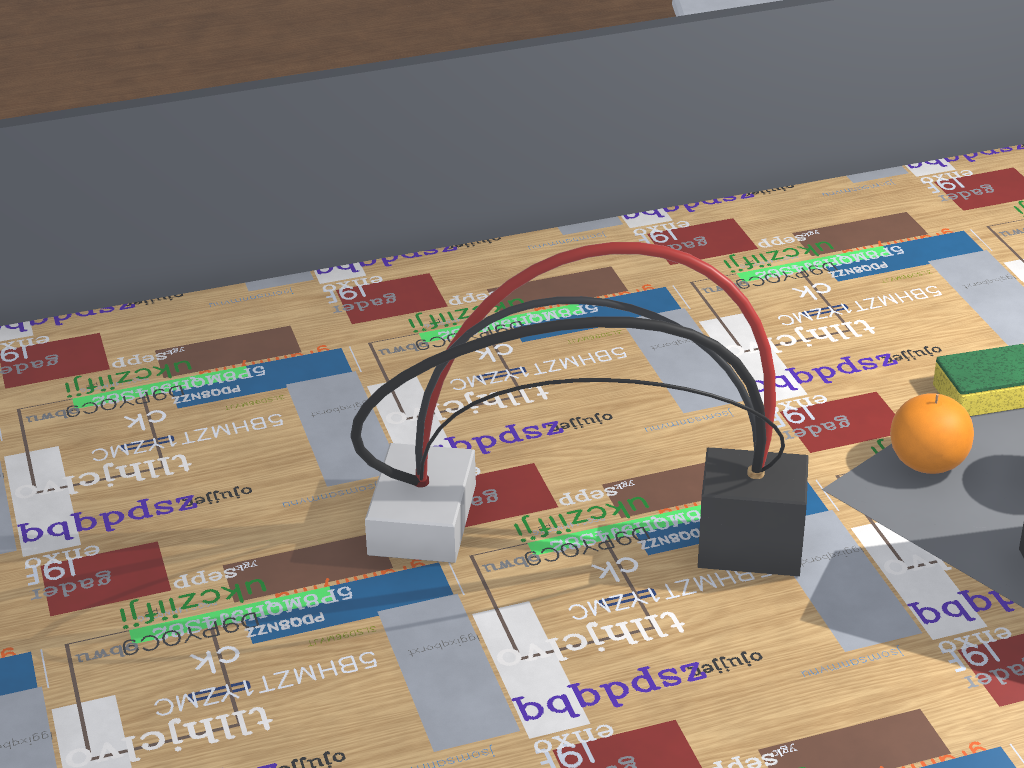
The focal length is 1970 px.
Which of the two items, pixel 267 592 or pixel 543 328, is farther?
pixel 267 592

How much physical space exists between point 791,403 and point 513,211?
456 millimetres

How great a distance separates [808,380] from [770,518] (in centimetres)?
33.2

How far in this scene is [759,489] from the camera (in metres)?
1.801

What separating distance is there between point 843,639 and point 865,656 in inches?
1.09

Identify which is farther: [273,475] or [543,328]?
[273,475]

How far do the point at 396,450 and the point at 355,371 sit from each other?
21.7cm

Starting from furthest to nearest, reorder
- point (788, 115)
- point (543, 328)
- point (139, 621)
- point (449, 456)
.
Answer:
point (788, 115)
point (449, 456)
point (139, 621)
point (543, 328)

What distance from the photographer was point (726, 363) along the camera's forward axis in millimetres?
1804

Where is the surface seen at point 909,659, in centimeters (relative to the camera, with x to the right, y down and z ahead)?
(35.3, 24.4, 174.4)

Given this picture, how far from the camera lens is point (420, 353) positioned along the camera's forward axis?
7.042 ft

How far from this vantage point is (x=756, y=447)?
5.889 feet

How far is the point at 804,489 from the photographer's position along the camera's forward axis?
5.908ft

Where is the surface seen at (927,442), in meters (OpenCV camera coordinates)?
(0.405, 0.057, 1.915)

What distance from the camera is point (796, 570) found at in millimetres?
1831

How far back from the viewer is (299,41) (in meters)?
4.216

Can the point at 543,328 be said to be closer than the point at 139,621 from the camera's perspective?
Yes

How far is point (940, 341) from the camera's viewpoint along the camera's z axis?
215.3cm

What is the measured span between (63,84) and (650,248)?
259.9cm

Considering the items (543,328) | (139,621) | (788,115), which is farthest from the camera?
(788,115)

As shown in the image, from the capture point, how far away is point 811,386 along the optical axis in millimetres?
2087

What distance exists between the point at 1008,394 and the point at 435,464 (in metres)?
0.604

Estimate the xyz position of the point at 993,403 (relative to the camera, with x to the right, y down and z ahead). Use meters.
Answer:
(0.498, 0.020, 2.034)
